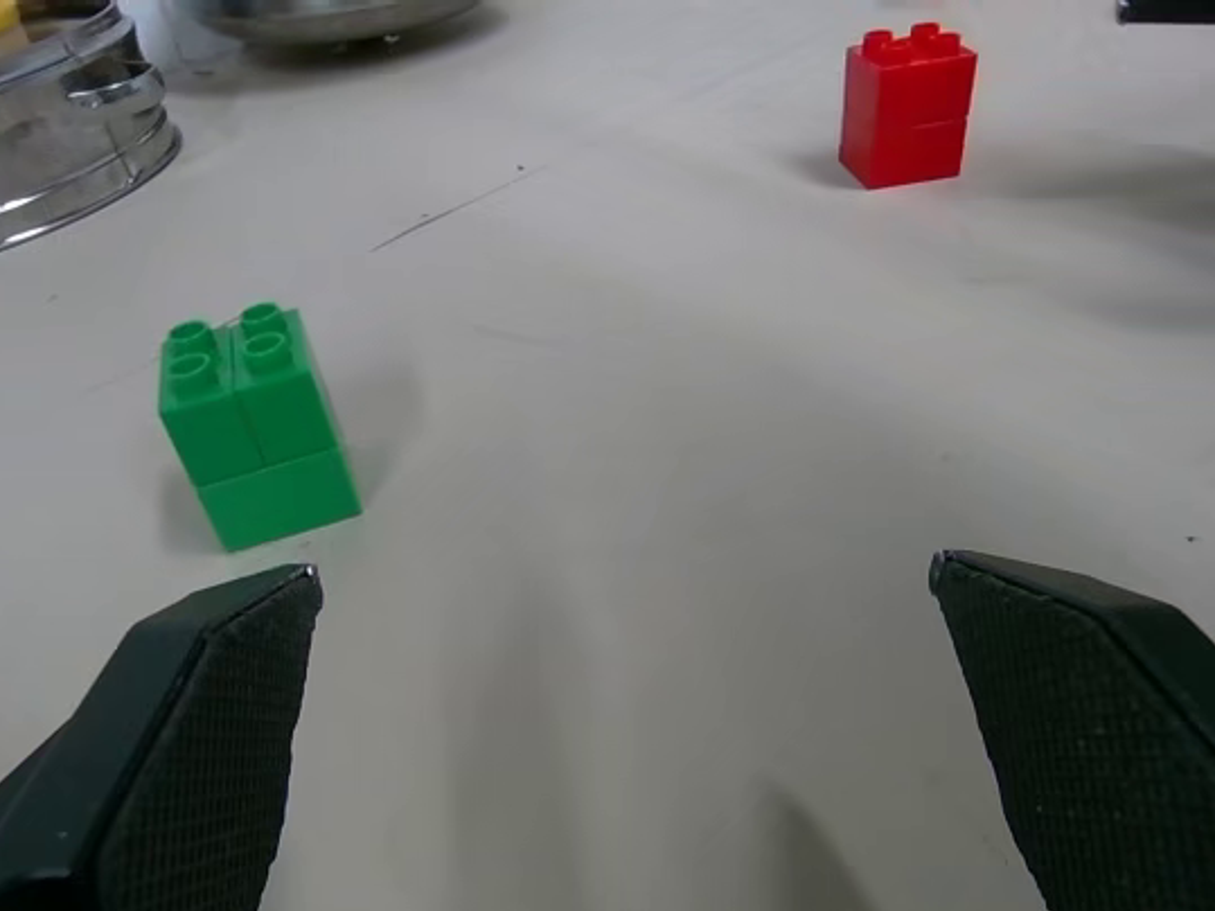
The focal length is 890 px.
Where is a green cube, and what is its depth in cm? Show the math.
Position in the image: (303, 494)
Edges: (211, 520), (352, 480)
Size in the image = √((352 - 211)² + (520 - 480)²) = 147 px
Real size ≈ 3.0 cm
Distance = focal length × real size / size in the image = 890 × 3.0 / 147 = 18.2 cm
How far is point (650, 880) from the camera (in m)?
0.12
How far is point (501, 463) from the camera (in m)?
0.20
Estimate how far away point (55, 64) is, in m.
0.33
